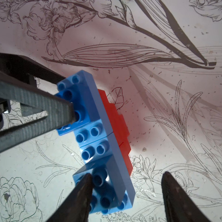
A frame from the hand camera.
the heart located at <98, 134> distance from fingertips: 4.1 centimeters
